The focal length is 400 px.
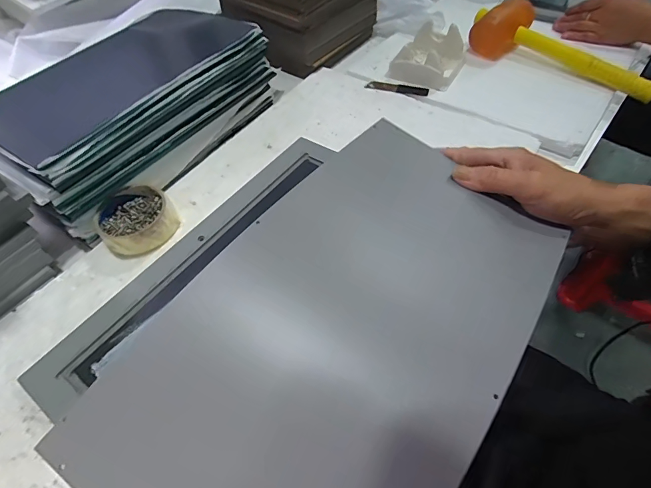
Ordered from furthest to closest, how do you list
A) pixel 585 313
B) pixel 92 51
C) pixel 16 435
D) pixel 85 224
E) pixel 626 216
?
pixel 585 313 → pixel 92 51 → pixel 85 224 → pixel 16 435 → pixel 626 216

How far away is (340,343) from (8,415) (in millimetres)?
314

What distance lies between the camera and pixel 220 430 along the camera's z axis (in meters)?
0.379

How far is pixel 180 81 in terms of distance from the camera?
50.8 cm

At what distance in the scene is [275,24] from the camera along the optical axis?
679 mm

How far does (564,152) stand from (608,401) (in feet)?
1.087

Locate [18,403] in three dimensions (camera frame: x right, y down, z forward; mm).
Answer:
(-286, 148, 378)

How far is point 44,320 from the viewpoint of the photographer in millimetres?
429

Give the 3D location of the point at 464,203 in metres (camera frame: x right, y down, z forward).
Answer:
(0.125, -0.037, 0.352)

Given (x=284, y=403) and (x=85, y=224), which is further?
(x=85, y=224)

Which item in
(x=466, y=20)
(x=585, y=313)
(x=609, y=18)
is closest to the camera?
(x=609, y=18)

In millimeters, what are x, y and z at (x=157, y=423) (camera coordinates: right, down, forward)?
(-152, 161, 366)

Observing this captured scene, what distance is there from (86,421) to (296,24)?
24.21 inches

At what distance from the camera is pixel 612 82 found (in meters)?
0.628

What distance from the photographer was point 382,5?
79.0 cm

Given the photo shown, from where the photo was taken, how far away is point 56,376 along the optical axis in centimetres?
38.0

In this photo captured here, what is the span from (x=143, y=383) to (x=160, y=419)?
37mm

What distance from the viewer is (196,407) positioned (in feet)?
1.256

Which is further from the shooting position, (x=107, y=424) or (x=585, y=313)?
(x=585, y=313)

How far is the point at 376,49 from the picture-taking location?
0.780m

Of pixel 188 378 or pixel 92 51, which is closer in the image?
pixel 188 378

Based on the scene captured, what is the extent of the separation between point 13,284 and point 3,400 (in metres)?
0.130

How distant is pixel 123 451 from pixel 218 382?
9.3cm
